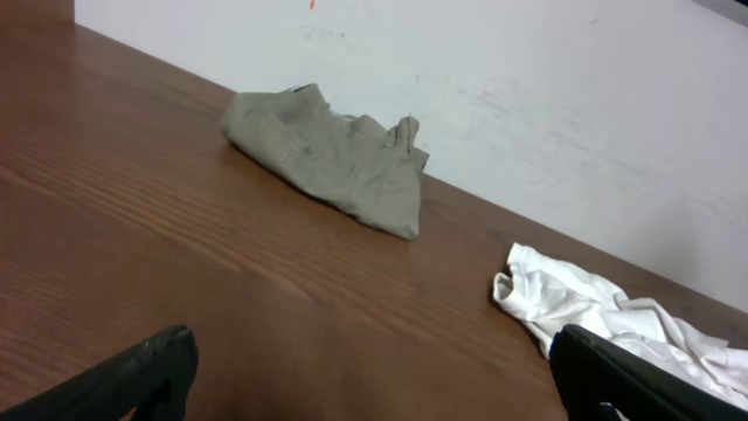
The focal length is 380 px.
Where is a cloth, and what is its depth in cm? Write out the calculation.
Position in the image: (352, 163)
Endpoints: (226, 113), (420, 182)
Apparent size = sqrt((420 - 226)**2 + (182 - 113)**2) = 206 px
Real size ~ 25.0 cm
Depth = focal length * real size / apparent size = 380 * 25.0 / 206 = 46.1 cm
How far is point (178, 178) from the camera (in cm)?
38.8
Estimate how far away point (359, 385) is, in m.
0.277
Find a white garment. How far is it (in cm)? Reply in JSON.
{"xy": [554, 296], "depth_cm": 42.0}
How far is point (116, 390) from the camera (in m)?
0.067
